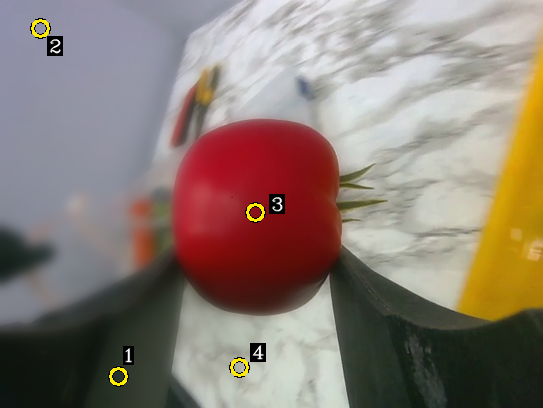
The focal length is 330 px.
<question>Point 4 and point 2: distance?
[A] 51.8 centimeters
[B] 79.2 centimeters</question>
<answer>[B]</answer>
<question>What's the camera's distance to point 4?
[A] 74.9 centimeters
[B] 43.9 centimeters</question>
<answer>[B]</answer>
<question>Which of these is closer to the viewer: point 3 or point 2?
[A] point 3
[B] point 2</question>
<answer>[A]</answer>
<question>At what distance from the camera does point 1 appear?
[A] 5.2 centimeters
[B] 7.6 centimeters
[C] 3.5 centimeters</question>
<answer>[B]</answer>
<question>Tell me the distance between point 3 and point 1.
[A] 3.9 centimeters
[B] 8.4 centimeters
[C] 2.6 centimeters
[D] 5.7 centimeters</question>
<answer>[D]</answer>
